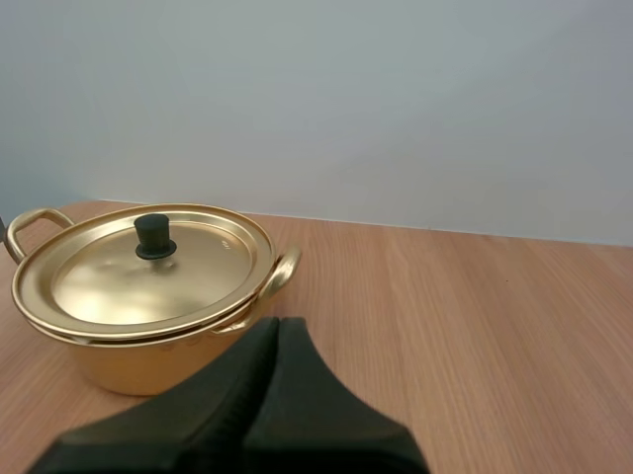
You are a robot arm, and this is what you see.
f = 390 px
1. the depth at the pot at (130, 346) in mm? Digits only.
216
2. If I'm looking through this camera, how far away is the spot at (107, 322) in mm? Digits only.
225
3. How far is the spot at (159, 383) from me, looking through this camera in mm? Digits only.
247
4. From the camera, how far is the spot at (299, 152) in mm? Digits only.
460
5. What's nearer the camera in this picture, the spot at (456, 73) or the spot at (596, 333)?
spot at (596, 333)
6. Range to the spot at (438, 47) in mm? Digits only.
395
